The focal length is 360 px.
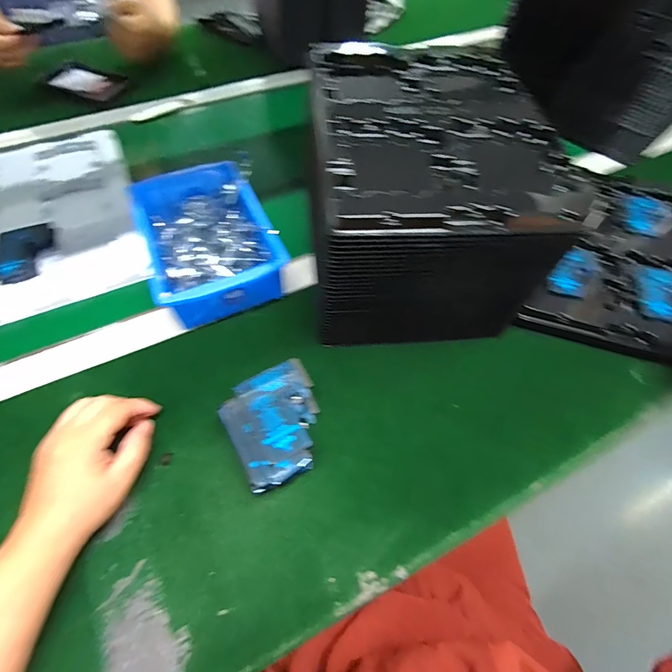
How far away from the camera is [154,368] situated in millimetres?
369

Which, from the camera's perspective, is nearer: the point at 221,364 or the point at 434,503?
the point at 434,503

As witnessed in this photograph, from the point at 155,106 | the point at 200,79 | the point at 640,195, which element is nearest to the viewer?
the point at 640,195

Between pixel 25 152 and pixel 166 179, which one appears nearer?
pixel 166 179

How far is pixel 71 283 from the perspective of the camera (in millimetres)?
420

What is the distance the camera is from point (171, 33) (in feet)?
2.269

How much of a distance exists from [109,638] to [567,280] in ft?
1.763

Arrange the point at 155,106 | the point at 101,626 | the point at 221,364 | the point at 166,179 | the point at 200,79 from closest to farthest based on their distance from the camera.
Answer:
the point at 101,626 < the point at 221,364 < the point at 166,179 < the point at 155,106 < the point at 200,79

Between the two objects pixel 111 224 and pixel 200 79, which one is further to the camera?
pixel 200 79

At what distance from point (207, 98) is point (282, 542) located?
2.379 ft

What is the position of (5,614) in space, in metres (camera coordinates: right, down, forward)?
(-0.211, 0.178, 0.226)

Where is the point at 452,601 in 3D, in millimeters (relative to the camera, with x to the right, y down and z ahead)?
(114, 264, 372)

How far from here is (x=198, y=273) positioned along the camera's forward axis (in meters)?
0.392

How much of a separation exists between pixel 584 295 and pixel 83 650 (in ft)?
1.833

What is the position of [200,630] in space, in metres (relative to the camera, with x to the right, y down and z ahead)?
(-0.101, 0.217, 0.267)

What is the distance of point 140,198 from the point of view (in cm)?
43.0

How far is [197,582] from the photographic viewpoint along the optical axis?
0.280 meters

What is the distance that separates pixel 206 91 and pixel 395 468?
71.0 centimetres

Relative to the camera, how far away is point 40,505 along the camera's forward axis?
0.257m

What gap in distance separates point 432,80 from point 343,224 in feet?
0.806

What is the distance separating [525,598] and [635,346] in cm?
37.4

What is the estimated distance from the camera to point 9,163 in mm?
517

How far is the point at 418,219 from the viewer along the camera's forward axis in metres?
0.264
